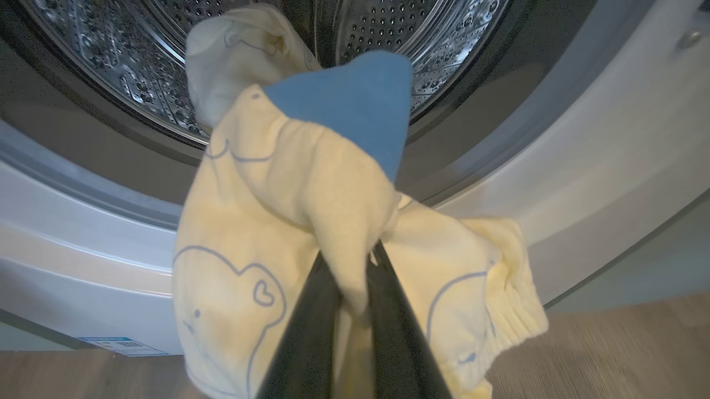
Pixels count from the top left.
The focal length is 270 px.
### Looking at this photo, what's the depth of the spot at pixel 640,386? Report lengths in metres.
0.422

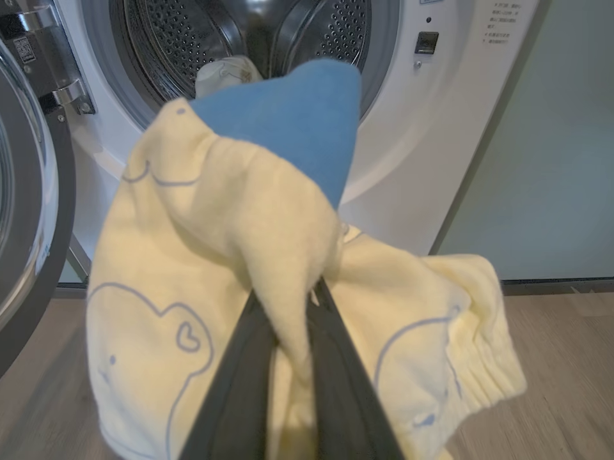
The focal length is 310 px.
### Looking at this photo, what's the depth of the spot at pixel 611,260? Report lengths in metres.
0.609

